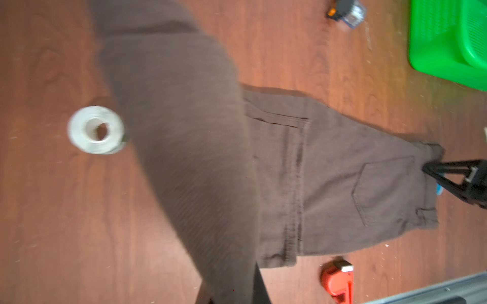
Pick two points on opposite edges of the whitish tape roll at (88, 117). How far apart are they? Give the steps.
Real size ≈ 5.3 cm
Edges: (96, 106), (96, 153)
Apparent size = 153 - 106 = 47 px
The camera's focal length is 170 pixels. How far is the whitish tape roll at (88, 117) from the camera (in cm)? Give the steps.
Distance = focal length * real size / apparent size = 170 * 5.3 / 47 = 19.2 cm
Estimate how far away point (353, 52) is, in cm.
34.9
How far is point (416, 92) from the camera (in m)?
0.403
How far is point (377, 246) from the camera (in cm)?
36.8
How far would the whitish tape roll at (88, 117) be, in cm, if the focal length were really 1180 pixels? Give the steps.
Distance = focal length * real size / apparent size = 1180 * 5.3 / 47 = 133.1 cm
